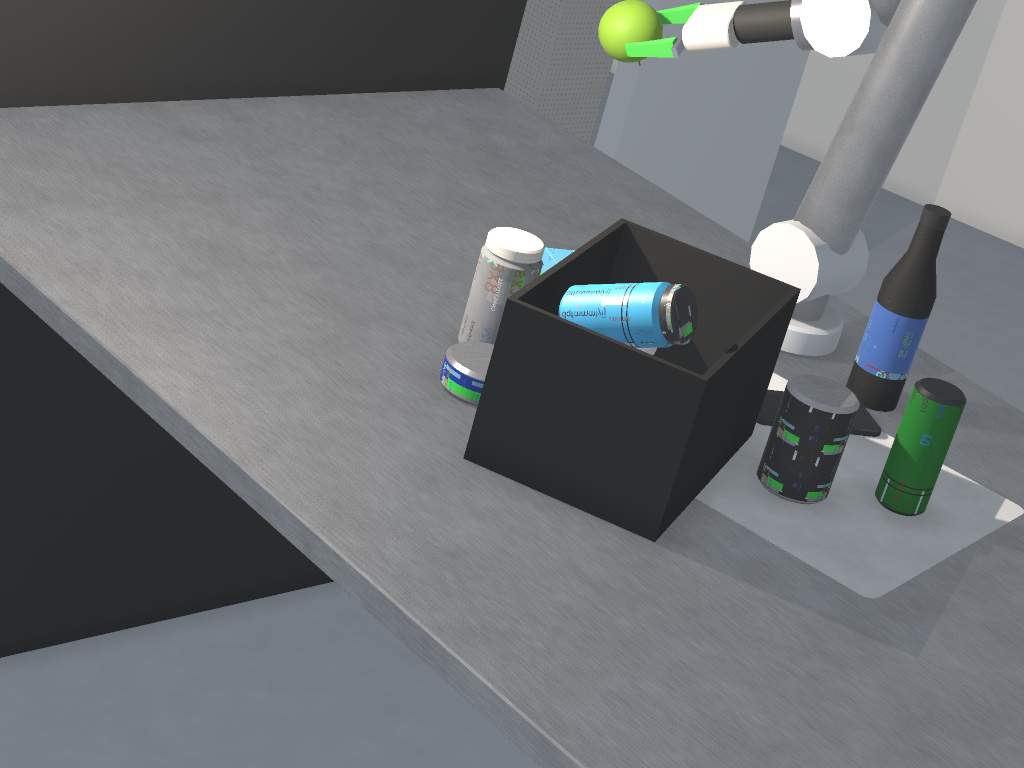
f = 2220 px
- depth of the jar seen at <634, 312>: 2.04 meters
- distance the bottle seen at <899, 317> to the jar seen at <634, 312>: 0.47 meters
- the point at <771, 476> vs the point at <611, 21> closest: the point at <771, 476>
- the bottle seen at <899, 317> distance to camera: 2.39 meters
